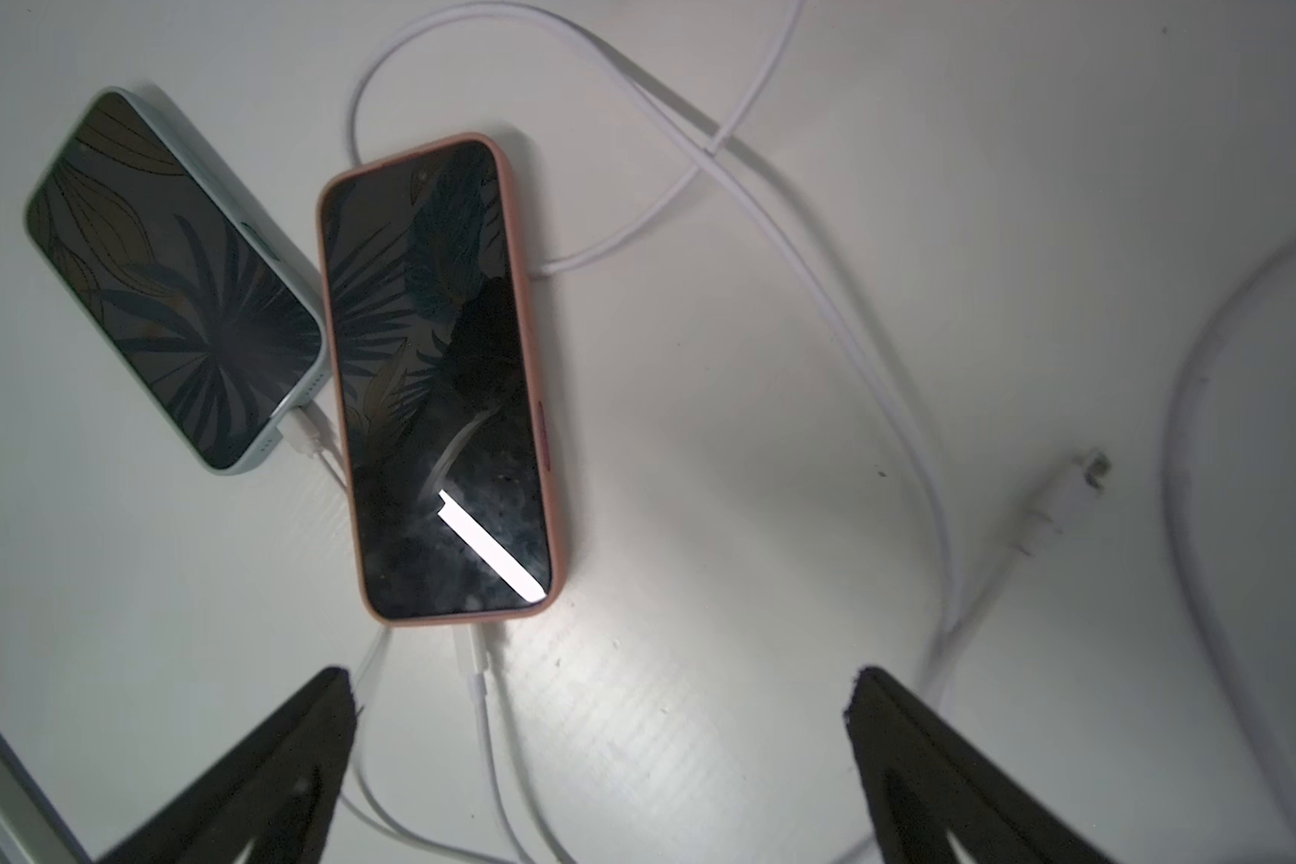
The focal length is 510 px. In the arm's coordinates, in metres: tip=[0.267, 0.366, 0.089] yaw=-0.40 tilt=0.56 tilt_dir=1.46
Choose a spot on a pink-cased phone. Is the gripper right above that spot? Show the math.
Pink-cased phone: at (433, 382)
Spot straight below the gripper: (641, 583)
Gap right in the picture ≈ -0.069 m
Gap up in the picture ≈ 0.062 m
Picture right, in the arm's axes = (cos(yaw), sin(yaw)) = (cos(-0.40), sin(-0.40)) = (0.921, -0.389)
Picture up, in the arm's axes = (-sin(yaw), cos(yaw)) = (0.389, 0.921)
Move = gap right × picture right + gap up × picture up = -0.069 × (0.921, -0.389) + 0.062 × (0.389, 0.921) = (-0.039, 0.084) m
Target = tip + move = (0.267, 0.366) + (-0.039, 0.084) = (0.228, 0.450) m
Distance to move = √((-0.039)² + 0.084²) = 0.093 m
Lined up (within 0.02 m)? 0.093 ≥ 0.02, so no
